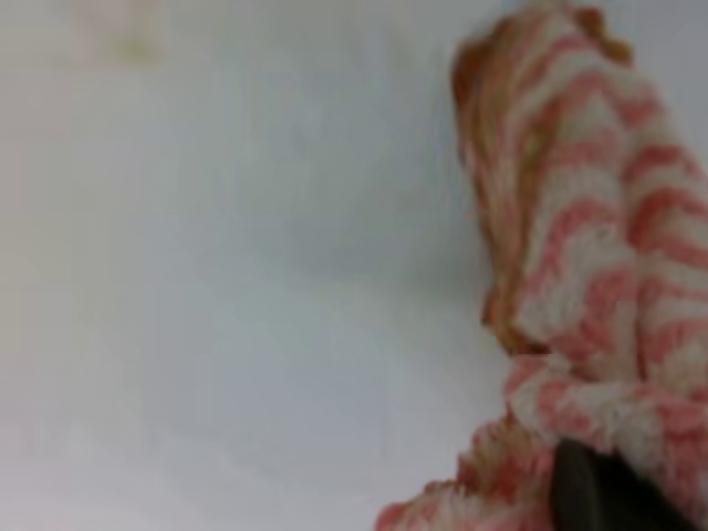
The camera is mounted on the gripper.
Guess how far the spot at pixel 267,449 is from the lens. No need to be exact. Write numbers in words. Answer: Twenty-three centimetres
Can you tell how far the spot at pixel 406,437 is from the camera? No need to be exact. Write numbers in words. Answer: Twenty-two centimetres
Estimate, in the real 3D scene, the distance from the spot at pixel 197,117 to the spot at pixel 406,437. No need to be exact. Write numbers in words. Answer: Twelve centimetres
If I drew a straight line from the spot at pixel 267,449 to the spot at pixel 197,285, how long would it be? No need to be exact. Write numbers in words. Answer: Six centimetres
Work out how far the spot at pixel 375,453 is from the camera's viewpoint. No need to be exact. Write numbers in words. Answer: Twenty-two centimetres
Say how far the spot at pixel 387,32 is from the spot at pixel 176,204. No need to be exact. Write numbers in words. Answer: Nine centimetres
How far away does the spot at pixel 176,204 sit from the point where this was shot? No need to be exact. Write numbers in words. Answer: Twenty-two centimetres
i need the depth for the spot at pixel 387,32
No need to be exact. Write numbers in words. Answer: Twenty-one centimetres
